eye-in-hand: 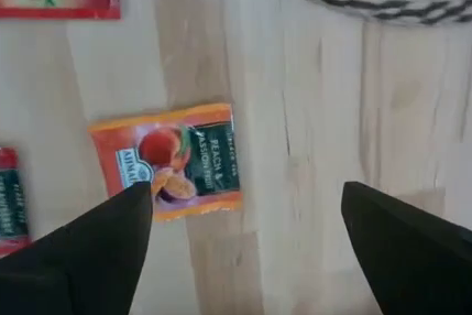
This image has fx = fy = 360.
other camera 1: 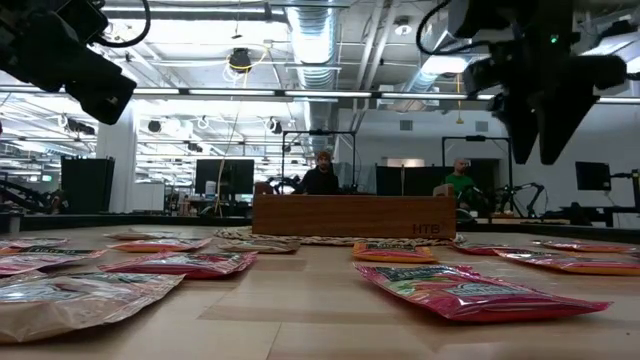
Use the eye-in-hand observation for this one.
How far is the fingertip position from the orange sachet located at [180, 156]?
0.095 m
